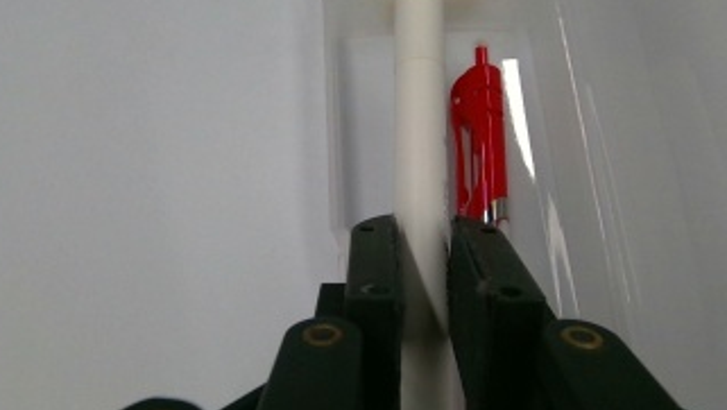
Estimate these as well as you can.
Input: Quick one: depth of the point at (352, 10)?
Output: 0.173 m
Input: The white pen at (420, 118) or the red pen at (481, 127), which one's closer?
Output: The white pen
Input: At what distance from the camera does the point at (522, 386) appear?
Output: 0.068 m
Input: What is the depth value of the point at (626, 130)?
Output: 0.157 m
Input: Determine whether the point at (297, 263) is located at a distance greater than 0.072 m from the camera.
Output: Yes
Input: Using depth, how far is the point at (297, 263) from the white pen at (420, 118)?
Output: 0.067 m
